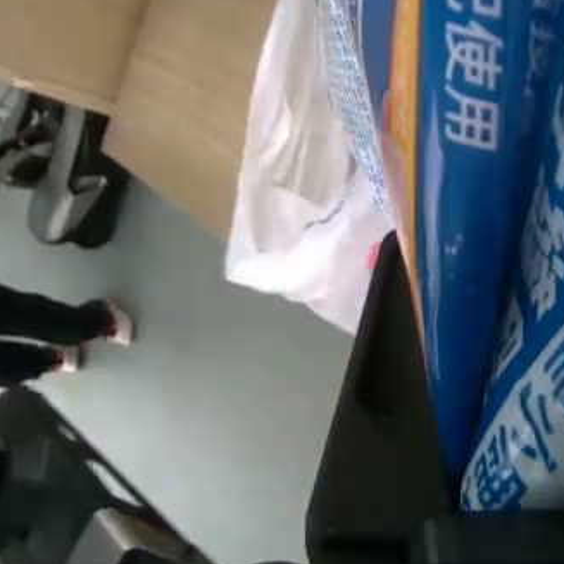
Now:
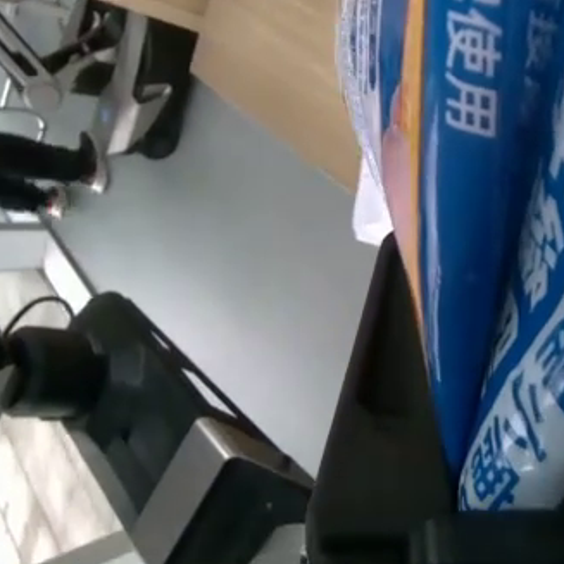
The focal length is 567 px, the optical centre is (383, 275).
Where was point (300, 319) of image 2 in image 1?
[231, 402]
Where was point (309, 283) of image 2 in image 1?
[240, 364]
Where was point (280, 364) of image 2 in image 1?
[210, 450]
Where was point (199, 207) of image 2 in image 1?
[131, 294]
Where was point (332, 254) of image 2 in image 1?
[261, 334]
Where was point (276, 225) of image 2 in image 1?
[208, 308]
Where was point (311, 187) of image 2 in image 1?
hidden
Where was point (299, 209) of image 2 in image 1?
[230, 291]
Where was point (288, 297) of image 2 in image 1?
[219, 380]
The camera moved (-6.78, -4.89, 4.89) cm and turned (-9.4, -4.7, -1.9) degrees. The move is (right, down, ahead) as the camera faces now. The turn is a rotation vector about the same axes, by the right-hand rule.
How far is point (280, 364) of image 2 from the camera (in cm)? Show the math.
In image 1: (210, 450)
Lens distortion: small
With the camera's turn undone = (210, 450) rotated by (9.4, 4.7, 1.9) degrees = (261, 345)
Parallax in x = 261 - 280 = -19 px
Pixels from centre = 261 - 383 = -122 px
Depth = (focal length * move right - pixels from centre * move ahead) / parallax = (567 * (-6.78) - (-122) * 4.89) / (-19) = (-3844.26 - (-596.58)) / (-19) = -3247.68 / (-19) = 170.9 cm
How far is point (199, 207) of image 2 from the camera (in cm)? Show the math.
In image 1: (131, 294)
Lens distortion: small
With the camera's turn undone = (131, 294) rotated by (9.4, 4.7, 1.9) degrees = (184, 194)
Parallax in x = 184 - 199 = -15 px
Pixels from centre = 184 - 383 = -199 px
Depth = (focal length * move right - pixels from centre * move ahead) / parallax = (567 * (-6.78) - (-199) * 4.89) / (-15) = (-3844.26 - (-973.11)) / (-15) = -2871.15 / (-15) = 191.4 cm
